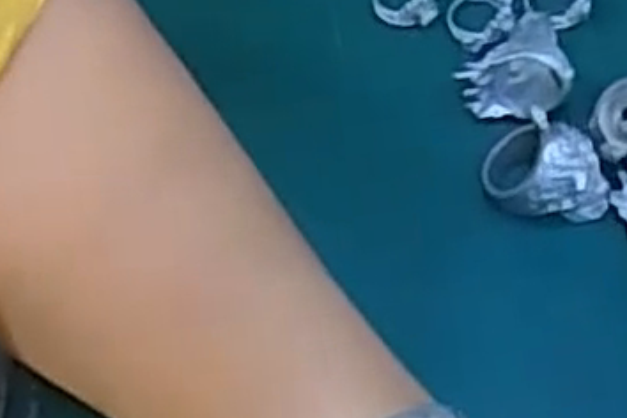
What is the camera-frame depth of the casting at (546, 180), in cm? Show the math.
Edges: (480, 181), (608, 181)
Physical size across the line of sight ≈ 3.7 cm
Apparent size = 608 - 480 = 128 px
Focal length ≈ 1160 px
Distance = focal length · physical size / apparent size = 1160 · 3.7 / 128 = 33.5 cm
